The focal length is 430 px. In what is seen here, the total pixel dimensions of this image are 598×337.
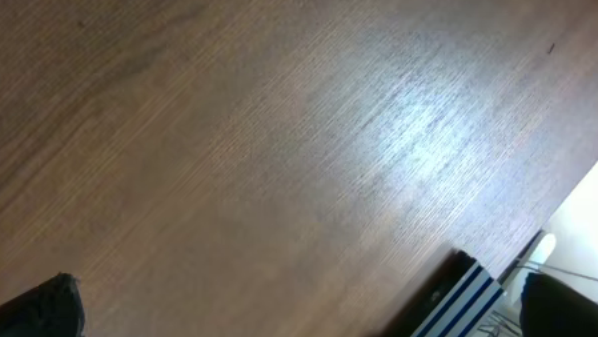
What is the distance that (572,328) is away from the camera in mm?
80

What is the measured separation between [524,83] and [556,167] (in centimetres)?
10.4

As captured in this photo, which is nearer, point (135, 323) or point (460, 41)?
point (135, 323)

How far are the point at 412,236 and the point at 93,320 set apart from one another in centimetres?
27.6

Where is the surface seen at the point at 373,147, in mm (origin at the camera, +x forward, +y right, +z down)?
(370, 63, -19)

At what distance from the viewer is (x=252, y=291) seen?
0.366m

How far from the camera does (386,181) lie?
384mm

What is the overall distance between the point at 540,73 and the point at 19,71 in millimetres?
436

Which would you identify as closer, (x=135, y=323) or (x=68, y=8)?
(x=68, y=8)

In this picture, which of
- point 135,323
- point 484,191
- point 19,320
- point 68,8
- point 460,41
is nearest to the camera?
point 19,320

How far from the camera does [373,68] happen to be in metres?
0.350

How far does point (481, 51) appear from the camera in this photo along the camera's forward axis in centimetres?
38.3

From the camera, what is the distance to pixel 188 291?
1.134 feet

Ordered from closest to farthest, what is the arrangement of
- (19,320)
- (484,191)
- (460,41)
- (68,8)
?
(19,320), (68,8), (460,41), (484,191)

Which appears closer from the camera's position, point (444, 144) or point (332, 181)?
point (332, 181)

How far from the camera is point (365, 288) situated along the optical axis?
1.331 feet

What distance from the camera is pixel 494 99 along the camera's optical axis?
401mm

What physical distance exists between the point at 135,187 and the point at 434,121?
0.256 meters

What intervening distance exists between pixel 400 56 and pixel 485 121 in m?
0.114

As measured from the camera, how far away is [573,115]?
44.1 cm

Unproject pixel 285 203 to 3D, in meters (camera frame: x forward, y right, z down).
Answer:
(0.355, -0.011, 0.028)

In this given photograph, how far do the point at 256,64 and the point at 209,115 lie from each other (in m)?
0.051

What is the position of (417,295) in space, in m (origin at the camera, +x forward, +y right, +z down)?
(0.430, 0.115, 0.122)
